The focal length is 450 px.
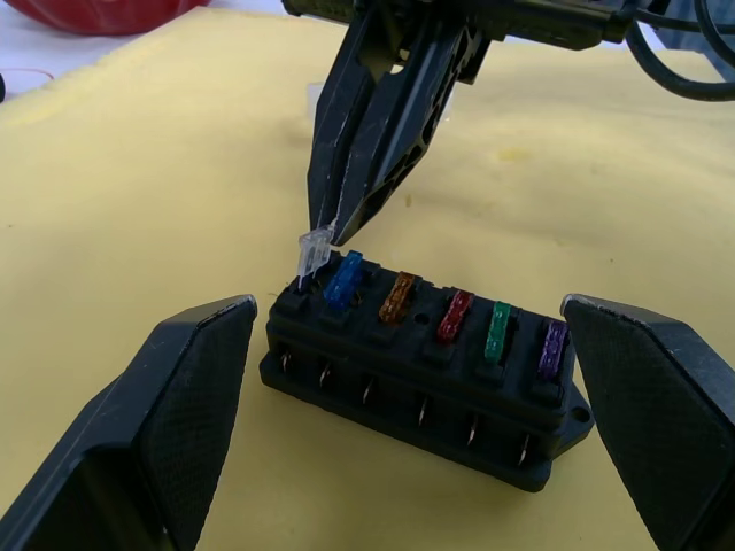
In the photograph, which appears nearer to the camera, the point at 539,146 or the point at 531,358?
the point at 531,358

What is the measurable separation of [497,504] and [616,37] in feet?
0.442

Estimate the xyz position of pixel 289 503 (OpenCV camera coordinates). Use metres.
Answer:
(-0.022, 0.064, 0.125)

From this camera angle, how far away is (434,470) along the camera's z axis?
13.4 centimetres

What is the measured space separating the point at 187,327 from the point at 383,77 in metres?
0.097

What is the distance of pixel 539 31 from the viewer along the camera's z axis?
0.428 feet

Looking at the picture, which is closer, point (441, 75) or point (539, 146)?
point (441, 75)

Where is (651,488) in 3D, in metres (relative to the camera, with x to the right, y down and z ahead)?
(0.045, 0.034, 0.071)

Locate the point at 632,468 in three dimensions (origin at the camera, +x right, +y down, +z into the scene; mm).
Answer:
(45, 33, 76)

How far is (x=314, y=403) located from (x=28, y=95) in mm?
331

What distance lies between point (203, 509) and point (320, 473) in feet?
0.208

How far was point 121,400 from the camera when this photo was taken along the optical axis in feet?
0.201

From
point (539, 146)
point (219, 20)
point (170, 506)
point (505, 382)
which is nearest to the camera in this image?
point (170, 506)

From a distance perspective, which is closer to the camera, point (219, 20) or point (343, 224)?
point (343, 224)

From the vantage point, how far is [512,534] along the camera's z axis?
0.394ft

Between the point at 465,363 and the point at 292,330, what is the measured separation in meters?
0.053

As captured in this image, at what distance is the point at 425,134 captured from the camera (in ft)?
0.466

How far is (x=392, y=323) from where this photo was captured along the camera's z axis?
137 millimetres

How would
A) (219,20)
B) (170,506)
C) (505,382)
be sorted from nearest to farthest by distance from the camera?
(170,506)
(505,382)
(219,20)

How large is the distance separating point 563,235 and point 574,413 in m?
0.102

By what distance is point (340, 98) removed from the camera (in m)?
0.138

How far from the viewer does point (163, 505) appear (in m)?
0.062

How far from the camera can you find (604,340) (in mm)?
86
